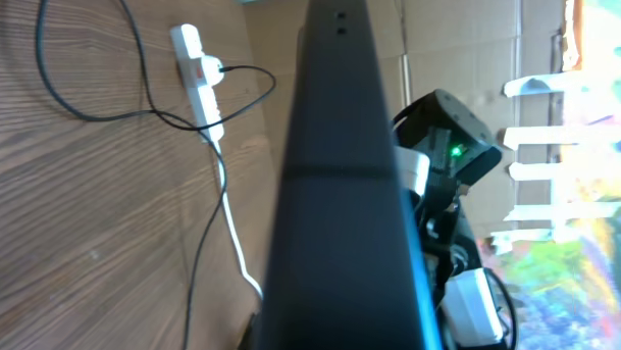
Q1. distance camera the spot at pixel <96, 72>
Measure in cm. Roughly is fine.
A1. 39 cm

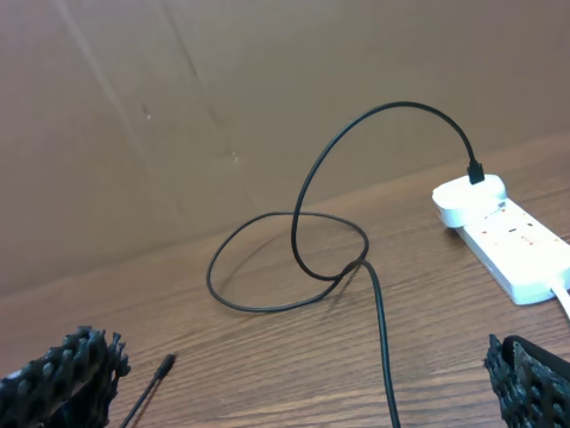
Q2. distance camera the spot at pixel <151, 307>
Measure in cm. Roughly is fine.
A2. 53 cm

